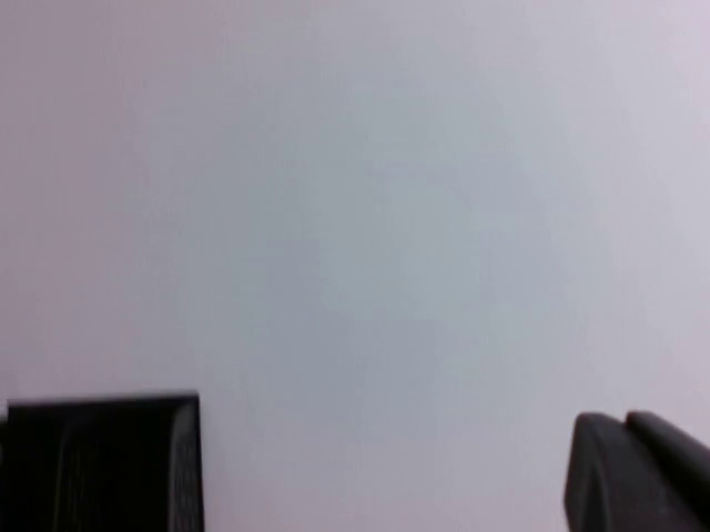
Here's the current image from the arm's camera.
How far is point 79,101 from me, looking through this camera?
31.4 cm
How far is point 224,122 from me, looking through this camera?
32.0 cm
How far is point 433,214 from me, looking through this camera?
32.5 cm
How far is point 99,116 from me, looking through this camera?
31.5 cm
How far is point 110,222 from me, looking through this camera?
31.1 cm
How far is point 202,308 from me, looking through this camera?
31.1 cm
